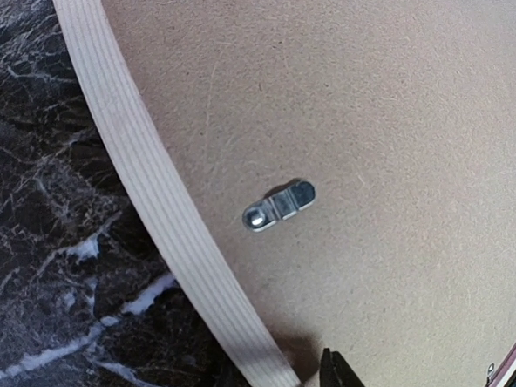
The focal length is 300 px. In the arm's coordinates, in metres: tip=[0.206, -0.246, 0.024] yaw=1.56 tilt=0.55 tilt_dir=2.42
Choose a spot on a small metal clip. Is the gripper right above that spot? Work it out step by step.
Small metal clip: pixel (297, 197)
Where the gripper would land: (278, 366)
Gap right in the picture ≈ 0.006 m
Gap up in the picture ≈ 0.057 m
Picture right, in the arm's axes = (cos(yaw), sin(yaw)) = (cos(1.56), sin(1.56)) = (0.011, 1.000)
Picture up, in the arm's axes = (-sin(yaw), cos(yaw)) = (-1.000, 0.011)
Move = gap right × picture right + gap up × picture up = 0.006 × (0.011, 1.000) + 0.057 × (-1.000, 0.011) = (-0.057, 0.007) m
Goal = tip + move = (0.206, -0.246) + (-0.057, 0.007) = (0.149, -0.239) m
Length of the move = √((-0.057)² + 0.007²) = 0.057 m
Lined up (within 0.02 m)? 0.057 ≥ 0.02, so no
